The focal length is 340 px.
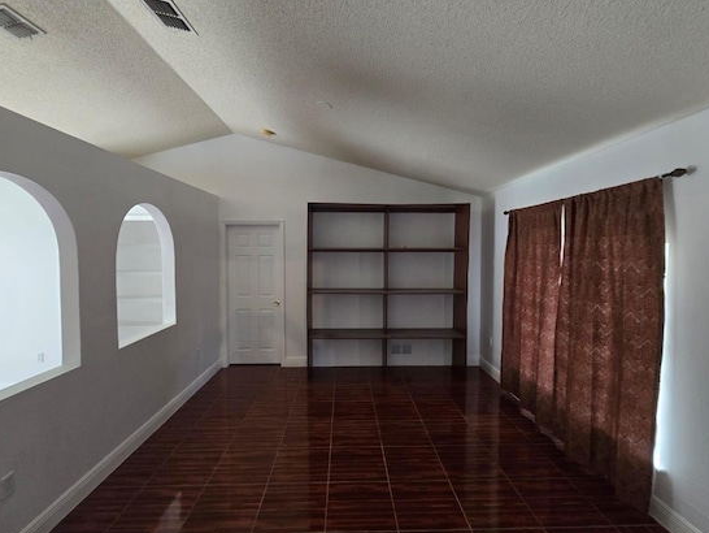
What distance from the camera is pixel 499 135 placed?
2.44m

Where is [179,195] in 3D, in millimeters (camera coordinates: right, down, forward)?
(-1722, -698, 3305)

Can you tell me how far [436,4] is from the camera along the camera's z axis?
4.25 ft

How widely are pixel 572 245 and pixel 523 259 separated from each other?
0.74m

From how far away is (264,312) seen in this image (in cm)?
451

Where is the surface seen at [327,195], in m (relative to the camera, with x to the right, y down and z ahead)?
(-0.36, -0.94, 4.48)

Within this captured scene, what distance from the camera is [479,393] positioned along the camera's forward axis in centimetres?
372

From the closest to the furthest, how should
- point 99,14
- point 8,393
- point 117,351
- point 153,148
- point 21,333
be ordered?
point 8,393 < point 99,14 < point 117,351 < point 21,333 < point 153,148

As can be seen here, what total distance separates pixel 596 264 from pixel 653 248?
0.40 meters

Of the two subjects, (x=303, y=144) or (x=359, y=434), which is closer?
(x=359, y=434)

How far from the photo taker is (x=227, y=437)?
2.78 metres

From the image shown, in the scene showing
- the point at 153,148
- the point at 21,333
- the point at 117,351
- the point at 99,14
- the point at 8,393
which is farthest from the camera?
the point at 153,148

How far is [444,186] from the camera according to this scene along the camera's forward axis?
448 cm

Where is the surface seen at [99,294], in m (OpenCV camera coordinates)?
(-1.68, 0.18, 2.20)

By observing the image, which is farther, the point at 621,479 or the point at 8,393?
the point at 621,479

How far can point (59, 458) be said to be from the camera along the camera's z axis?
1868mm

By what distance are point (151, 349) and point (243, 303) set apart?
169 centimetres

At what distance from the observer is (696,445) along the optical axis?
1749 millimetres

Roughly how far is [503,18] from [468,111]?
85 centimetres

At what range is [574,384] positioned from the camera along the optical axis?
245cm

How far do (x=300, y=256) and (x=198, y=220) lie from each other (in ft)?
4.32

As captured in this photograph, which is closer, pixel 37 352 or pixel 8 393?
pixel 8 393

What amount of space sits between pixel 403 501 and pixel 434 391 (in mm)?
1775
